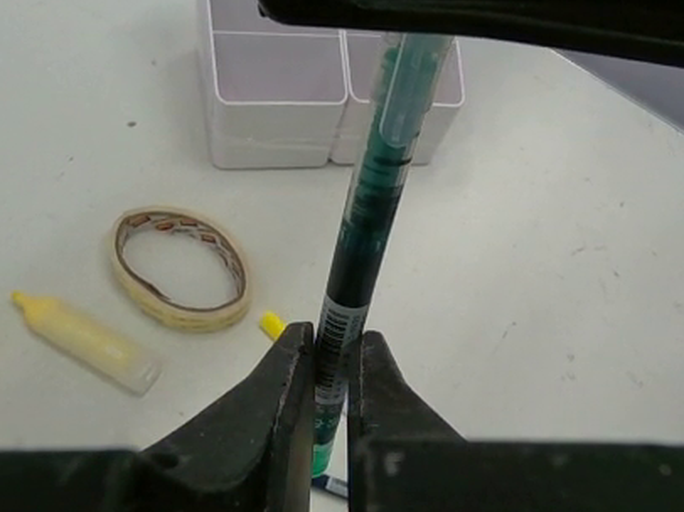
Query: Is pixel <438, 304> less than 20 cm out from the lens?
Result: No.
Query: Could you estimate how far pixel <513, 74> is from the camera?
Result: Maybe 65.9 cm.
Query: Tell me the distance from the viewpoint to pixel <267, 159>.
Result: About 51.0 cm from the camera.
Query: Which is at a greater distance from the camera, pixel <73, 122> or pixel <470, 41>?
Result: Pixel <470, 41>, I'd say.
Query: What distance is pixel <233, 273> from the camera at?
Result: Around 45.9 cm.
